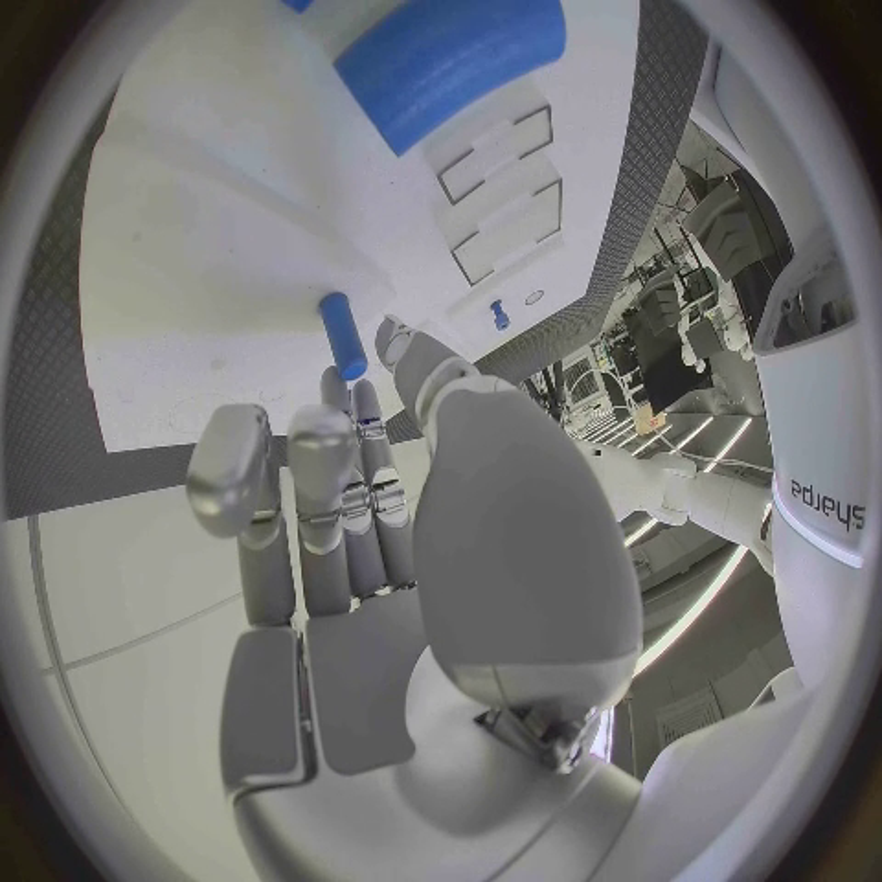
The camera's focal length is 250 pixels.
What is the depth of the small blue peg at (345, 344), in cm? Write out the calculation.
Real size ≈ 4.7 cm
Opposite edges: (329, 293), (356, 379)
Apparent size = √((356 − 329)² + (379 − 293)²) = 90 px
Depth = focal length × real size ÷ apparent size = 250 × 4.7 ÷ 90 = 13.1 cm
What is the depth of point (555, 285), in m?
0.226
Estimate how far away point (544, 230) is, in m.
0.120
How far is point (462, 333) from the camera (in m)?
0.249
